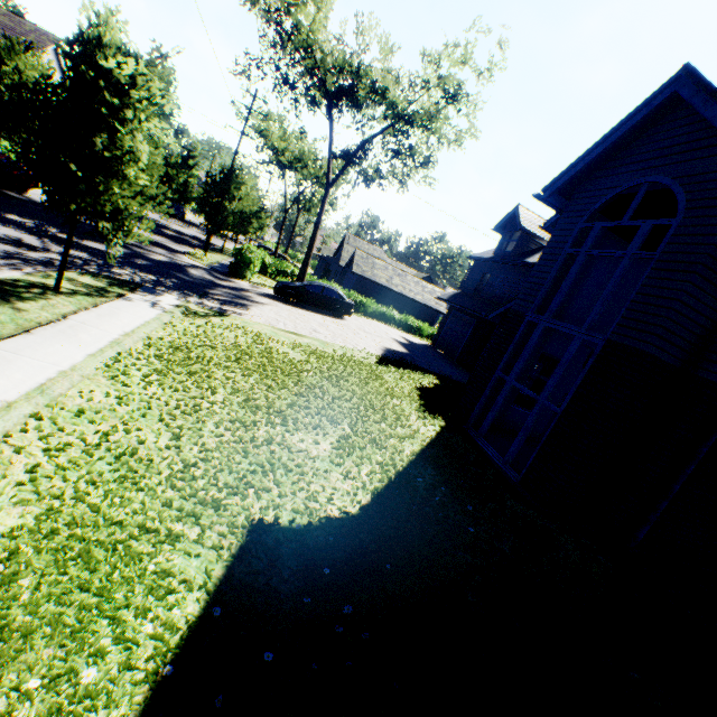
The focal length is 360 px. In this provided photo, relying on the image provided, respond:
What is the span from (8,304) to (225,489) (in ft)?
21.8

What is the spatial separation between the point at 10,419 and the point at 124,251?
592 inches

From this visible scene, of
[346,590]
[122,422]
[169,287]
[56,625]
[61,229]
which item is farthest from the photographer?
[61,229]

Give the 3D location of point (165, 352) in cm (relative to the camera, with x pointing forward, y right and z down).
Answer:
(873, -470, -15)

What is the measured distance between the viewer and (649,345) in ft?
21.0

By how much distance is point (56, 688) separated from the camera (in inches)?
105

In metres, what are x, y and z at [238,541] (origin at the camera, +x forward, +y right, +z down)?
(4.41, -1.48, 2.25)

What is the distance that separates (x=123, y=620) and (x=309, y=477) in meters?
3.20

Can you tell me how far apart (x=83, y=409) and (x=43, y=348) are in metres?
2.05

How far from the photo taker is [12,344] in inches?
249

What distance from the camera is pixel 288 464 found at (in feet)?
20.8

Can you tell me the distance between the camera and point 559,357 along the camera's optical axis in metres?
11.5

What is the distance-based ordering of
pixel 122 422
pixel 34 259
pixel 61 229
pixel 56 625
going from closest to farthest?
1. pixel 56 625
2. pixel 122 422
3. pixel 34 259
4. pixel 61 229

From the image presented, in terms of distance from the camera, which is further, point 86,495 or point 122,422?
point 122,422

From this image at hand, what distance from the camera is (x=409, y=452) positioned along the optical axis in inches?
320

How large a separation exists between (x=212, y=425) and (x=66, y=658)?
4.08 metres

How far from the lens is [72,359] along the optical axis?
6676 millimetres

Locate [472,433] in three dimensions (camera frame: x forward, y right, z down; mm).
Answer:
(9883, 3135, 2054)

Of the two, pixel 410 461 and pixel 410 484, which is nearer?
pixel 410 484

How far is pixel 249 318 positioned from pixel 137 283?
400cm

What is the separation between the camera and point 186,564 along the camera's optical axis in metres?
3.95

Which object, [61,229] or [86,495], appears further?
[61,229]

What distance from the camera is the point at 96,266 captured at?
42.4 feet
